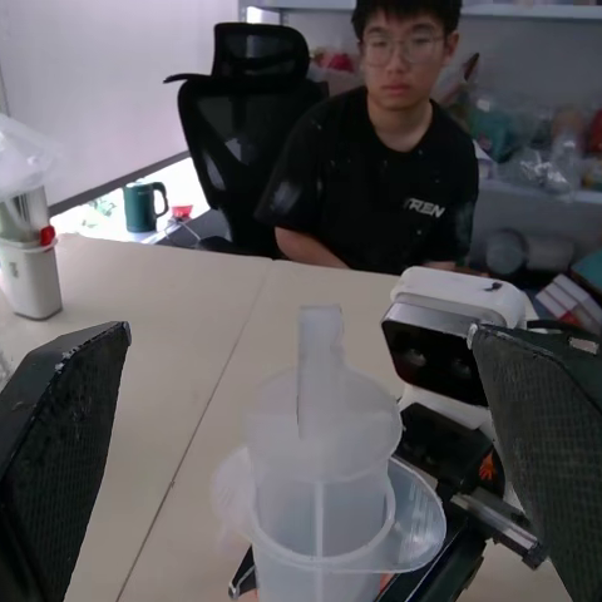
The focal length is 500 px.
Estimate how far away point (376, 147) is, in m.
1.012
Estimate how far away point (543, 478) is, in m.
0.076
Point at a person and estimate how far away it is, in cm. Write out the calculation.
Position in the image: (390, 151)
Edge pixels: (289, 137), (470, 137)
Span in the image = 470 - 289 = 181 px
Actual span ≈ 38.9 cm
Depth = focal length * actual span / span in the image = 500 * 38.9 / 181 = 107.5 cm
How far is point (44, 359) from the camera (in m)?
0.077
